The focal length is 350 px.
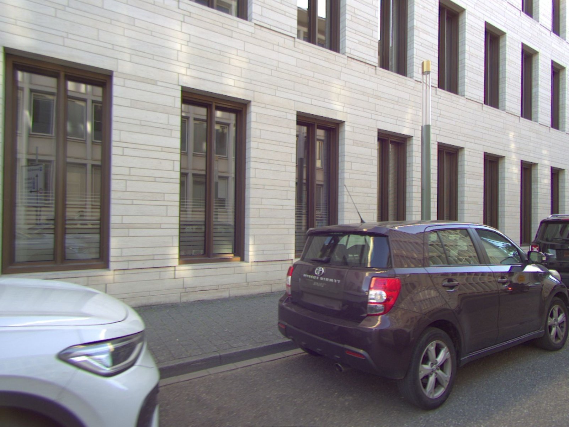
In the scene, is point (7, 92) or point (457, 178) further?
point (457, 178)

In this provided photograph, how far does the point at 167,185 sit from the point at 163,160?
40 centimetres

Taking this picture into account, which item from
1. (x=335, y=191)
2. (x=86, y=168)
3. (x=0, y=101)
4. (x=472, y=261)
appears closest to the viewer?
(x=472, y=261)

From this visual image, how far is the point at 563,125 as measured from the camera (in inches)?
568

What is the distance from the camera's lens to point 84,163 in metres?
10.0

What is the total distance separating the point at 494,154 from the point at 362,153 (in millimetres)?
6489

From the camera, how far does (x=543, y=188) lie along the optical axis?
13501mm

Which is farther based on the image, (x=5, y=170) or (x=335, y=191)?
(x=335, y=191)

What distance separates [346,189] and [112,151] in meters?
4.90

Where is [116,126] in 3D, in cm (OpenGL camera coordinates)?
(-267, 132, -563)

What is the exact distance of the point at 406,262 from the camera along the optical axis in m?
2.96

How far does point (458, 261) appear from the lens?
3.65 meters

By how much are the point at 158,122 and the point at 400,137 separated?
21.1 ft

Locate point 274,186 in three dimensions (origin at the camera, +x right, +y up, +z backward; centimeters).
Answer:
(-20, 52, -712)

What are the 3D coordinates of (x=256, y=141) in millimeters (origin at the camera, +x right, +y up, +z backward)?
(-545, 1353, -6881)

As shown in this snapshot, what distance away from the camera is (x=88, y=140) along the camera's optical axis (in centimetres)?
1018

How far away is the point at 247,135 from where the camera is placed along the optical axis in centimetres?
683

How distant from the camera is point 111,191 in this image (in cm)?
559

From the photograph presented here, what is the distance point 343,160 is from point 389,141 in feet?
7.42

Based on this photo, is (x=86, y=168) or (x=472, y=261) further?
(x=86, y=168)

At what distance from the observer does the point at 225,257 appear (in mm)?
6736

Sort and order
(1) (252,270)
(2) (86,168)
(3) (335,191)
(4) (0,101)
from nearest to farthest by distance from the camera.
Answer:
(4) (0,101) < (1) (252,270) < (3) (335,191) < (2) (86,168)

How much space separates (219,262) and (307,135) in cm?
344
